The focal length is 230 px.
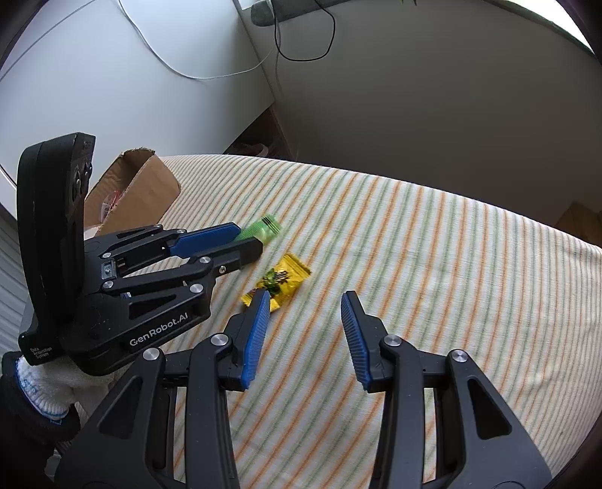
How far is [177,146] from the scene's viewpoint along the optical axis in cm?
41.2

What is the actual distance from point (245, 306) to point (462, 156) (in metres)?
0.583

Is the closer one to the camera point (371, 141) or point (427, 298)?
point (427, 298)

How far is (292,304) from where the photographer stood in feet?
0.479

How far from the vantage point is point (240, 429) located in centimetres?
10.7

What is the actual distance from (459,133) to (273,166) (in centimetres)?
46.6

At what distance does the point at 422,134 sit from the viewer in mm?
469

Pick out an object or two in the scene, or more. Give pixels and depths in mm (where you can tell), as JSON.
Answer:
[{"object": "white knitted glove", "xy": [45, 383]}, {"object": "open cardboard box", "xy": [143, 184], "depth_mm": 200}, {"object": "yellow packet", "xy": [280, 280], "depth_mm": 145}]

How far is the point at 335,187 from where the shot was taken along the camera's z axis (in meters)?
0.187

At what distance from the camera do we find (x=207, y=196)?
0.228 meters

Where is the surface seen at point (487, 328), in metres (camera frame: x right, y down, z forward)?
(0.112, 0.055, 0.099)

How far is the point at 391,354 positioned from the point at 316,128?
66.9 cm

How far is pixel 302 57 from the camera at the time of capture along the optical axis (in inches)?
17.22

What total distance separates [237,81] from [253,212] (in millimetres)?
481

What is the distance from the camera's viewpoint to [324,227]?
170mm

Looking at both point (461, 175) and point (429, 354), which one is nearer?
point (429, 354)

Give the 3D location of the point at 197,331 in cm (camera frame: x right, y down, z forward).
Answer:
(-8.0, 7.0, 15.2)

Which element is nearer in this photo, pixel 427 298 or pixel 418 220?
pixel 427 298
